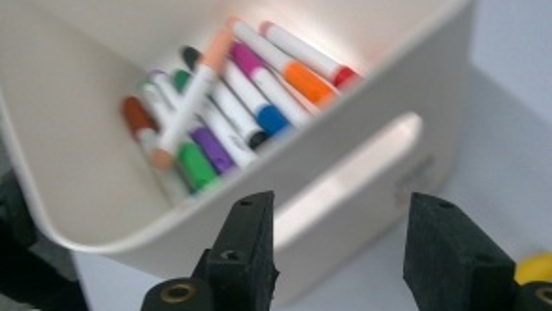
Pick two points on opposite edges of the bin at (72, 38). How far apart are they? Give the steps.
Real size: about 19.2 cm
Edges: (2, 135), (456, 135)
Size in the image = 456 - 2 = 454 px
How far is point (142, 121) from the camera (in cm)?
30.8
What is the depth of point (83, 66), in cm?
29.2
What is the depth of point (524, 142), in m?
0.255
